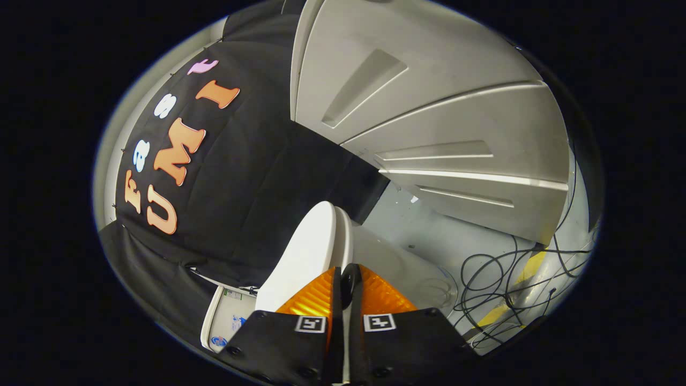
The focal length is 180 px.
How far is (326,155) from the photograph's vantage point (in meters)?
0.94

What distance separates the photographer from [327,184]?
1.01 metres

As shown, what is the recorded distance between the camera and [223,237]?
0.89 m

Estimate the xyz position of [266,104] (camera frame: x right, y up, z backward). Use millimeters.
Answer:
(-426, 565, -700)

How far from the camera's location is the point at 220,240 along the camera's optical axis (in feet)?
2.92

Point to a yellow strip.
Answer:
(528, 268)

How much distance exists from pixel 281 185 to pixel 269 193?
0.09 metres

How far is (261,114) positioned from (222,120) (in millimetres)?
224

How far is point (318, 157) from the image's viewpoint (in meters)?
0.93

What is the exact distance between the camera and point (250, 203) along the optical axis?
0.88 meters

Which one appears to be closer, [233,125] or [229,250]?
[233,125]

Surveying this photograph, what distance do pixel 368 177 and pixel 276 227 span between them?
0.68 m

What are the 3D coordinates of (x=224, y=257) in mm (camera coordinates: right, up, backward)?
(-868, -454, -935)

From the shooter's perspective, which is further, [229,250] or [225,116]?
[229,250]

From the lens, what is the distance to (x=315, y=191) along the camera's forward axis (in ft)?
3.30

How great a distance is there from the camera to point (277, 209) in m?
0.96

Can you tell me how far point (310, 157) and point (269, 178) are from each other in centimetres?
25.8
